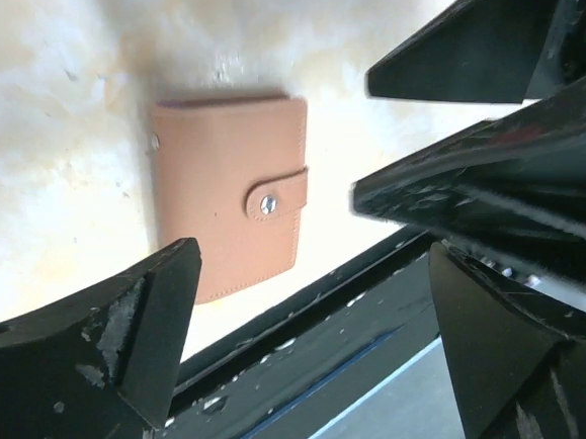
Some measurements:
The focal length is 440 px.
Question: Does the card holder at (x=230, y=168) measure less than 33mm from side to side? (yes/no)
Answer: no

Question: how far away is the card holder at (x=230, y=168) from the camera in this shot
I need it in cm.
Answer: about 21.0cm

